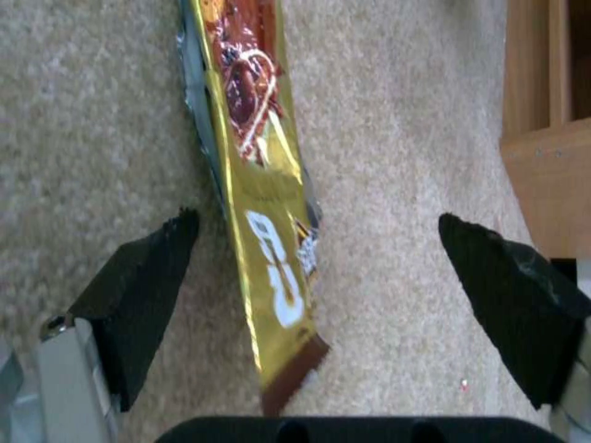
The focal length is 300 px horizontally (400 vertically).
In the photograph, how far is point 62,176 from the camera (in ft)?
0.319

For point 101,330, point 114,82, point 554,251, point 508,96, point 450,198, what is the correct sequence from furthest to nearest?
point 554,251, point 508,96, point 450,198, point 114,82, point 101,330

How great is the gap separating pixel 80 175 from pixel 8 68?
0.095 feet

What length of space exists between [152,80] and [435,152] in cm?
23.8

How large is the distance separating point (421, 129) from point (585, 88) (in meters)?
0.690

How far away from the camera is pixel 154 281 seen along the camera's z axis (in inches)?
3.41

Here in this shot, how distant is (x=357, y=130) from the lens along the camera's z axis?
195 millimetres

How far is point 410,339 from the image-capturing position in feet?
0.731

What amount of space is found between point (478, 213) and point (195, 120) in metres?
0.337

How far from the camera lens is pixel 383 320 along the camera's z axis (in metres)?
0.202

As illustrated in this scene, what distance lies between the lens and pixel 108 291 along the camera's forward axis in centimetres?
7.2

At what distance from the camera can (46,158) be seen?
9.5 cm

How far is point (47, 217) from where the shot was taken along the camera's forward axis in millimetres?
94

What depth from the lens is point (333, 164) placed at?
178 millimetres

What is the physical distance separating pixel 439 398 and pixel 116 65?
28.0 centimetres

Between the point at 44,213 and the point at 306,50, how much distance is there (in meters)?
0.134

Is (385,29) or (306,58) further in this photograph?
(385,29)

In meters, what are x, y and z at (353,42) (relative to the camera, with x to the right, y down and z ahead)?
(0.038, -0.090, 0.196)

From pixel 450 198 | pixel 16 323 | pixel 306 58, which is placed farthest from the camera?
pixel 450 198

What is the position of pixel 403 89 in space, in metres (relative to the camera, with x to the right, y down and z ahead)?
(0.086, -0.080, 0.235)

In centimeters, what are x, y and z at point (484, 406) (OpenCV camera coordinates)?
(20.7, 15.0, 32.1)

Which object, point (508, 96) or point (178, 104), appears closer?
point (178, 104)

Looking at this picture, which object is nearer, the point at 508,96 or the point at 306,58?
the point at 306,58
